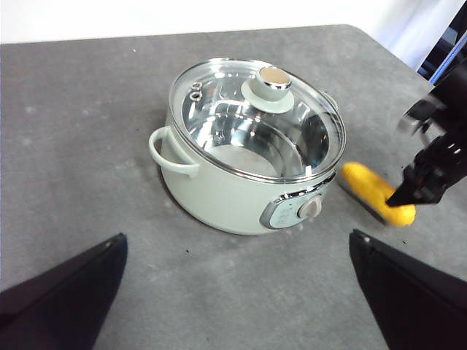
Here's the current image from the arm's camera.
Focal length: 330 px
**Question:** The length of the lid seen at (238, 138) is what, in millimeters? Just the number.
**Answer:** 234

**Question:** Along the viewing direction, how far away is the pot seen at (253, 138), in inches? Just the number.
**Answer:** 21.9

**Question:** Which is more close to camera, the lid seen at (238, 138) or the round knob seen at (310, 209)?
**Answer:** round knob

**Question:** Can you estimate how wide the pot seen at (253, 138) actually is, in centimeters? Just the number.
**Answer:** 21.4

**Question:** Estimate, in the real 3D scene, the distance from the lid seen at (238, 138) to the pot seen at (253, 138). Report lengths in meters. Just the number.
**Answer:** 0.025

